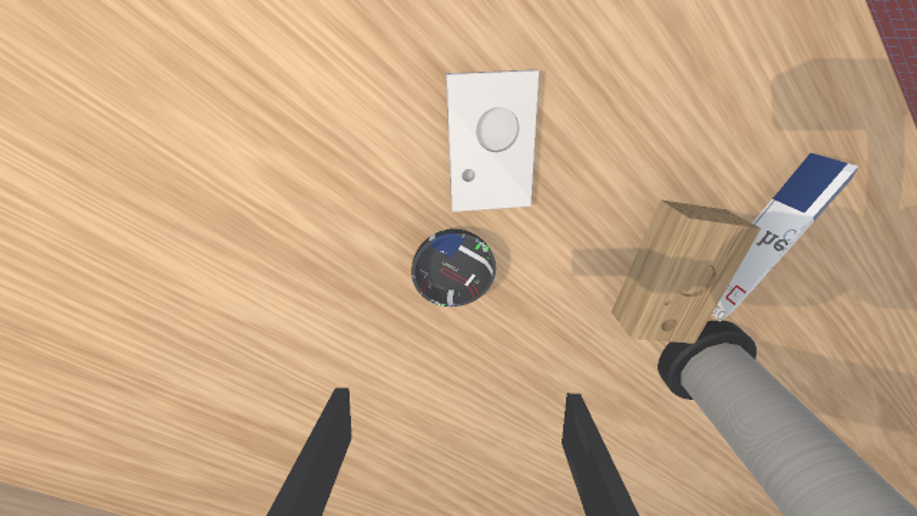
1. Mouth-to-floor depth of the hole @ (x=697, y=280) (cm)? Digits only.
0.4
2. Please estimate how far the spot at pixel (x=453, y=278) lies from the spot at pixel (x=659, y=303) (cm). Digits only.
16.6
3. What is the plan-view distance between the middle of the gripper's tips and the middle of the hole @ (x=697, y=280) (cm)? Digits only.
21.1
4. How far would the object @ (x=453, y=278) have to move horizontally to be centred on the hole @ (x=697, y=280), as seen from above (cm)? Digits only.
18.9
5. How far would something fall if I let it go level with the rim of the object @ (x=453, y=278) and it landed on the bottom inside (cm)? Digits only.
1.5
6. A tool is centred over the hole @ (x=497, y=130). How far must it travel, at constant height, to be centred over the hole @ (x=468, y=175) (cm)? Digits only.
3.6
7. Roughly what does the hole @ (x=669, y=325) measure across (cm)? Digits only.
1.3
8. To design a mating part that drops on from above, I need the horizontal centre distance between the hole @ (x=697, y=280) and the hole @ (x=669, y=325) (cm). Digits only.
4.4
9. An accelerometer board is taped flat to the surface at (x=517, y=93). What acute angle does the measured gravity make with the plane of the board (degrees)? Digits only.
90
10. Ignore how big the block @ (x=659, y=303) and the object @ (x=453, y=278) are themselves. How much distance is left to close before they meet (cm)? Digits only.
12.3
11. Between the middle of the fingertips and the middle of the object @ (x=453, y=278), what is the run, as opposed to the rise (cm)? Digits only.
4.3
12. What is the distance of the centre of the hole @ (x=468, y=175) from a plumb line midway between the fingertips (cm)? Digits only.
4.2
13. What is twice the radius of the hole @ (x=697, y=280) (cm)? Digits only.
3.1
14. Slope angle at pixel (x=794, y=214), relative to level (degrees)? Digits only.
90
